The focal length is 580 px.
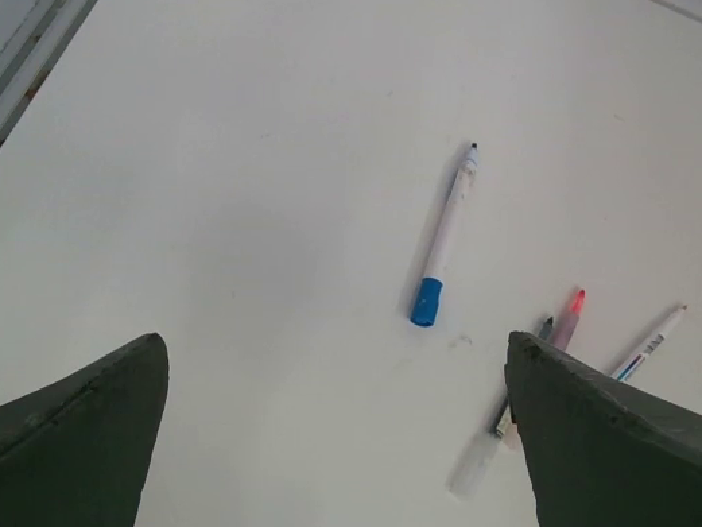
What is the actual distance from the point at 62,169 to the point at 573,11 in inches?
19.58

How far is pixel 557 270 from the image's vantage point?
1.491 ft

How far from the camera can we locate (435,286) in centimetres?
40.9

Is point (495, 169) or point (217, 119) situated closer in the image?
point (217, 119)

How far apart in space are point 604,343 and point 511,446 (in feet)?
0.382

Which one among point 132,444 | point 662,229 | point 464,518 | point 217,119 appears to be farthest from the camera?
point 662,229

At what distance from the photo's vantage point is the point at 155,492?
1.076ft

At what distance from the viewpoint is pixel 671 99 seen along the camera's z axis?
56.8 cm

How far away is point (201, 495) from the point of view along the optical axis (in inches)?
13.13

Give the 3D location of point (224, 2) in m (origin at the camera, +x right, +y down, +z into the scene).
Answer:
(-0.105, -0.216, 0.479)

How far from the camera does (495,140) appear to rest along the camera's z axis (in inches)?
19.31

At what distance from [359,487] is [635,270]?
0.945ft

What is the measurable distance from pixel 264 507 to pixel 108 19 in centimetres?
37.5

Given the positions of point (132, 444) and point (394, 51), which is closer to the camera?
point (132, 444)

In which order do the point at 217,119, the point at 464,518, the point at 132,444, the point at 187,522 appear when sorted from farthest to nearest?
the point at 217,119 → the point at 464,518 → the point at 187,522 → the point at 132,444

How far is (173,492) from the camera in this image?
0.330 metres

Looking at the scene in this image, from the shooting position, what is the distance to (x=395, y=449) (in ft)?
1.216

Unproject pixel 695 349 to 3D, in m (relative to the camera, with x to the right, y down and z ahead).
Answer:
(0.273, 0.069, 0.459)

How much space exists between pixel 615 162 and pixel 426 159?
18.0cm

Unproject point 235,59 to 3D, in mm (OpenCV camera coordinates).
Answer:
(-92, -161, 458)

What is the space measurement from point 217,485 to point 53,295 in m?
0.155

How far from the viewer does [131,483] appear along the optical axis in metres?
0.121
